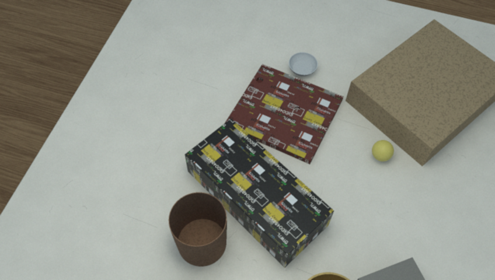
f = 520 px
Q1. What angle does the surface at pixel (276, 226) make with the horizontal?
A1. about 0°

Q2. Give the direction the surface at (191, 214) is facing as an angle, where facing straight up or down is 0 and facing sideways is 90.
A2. about 88°

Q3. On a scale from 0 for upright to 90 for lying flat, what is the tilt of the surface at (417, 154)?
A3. about 0°

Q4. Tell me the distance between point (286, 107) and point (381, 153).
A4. about 0.204 m

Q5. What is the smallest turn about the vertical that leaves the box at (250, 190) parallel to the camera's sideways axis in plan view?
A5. about 46°

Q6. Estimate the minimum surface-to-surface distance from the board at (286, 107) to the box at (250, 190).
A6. about 0.014 m

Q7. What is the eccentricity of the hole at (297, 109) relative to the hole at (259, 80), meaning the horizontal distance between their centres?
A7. about 0.102 m

